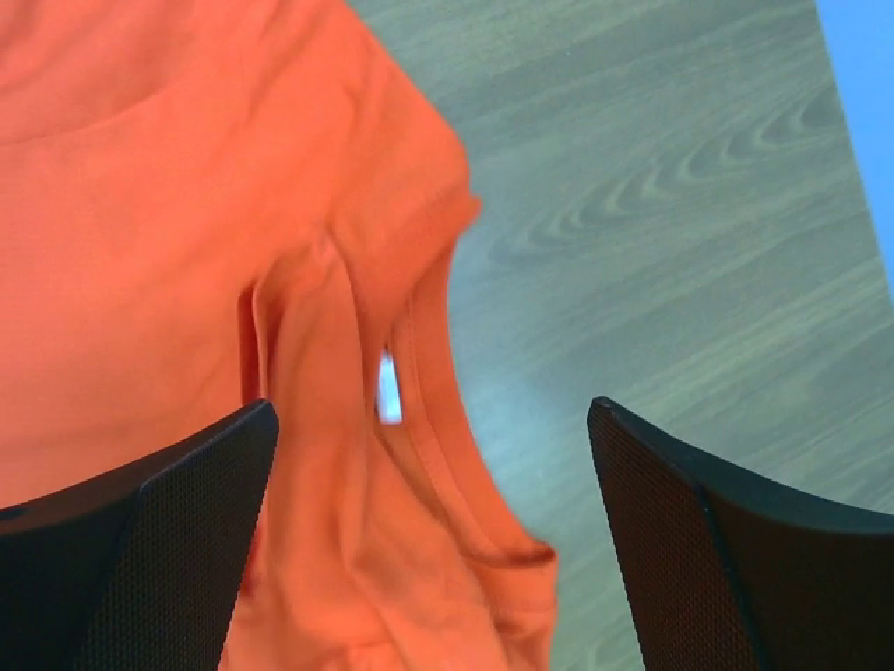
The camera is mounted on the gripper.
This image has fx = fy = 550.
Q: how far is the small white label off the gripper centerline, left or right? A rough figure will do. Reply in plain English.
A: Just about 22 mm left.
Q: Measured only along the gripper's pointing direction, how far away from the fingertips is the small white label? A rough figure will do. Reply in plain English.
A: Roughly 58 mm.
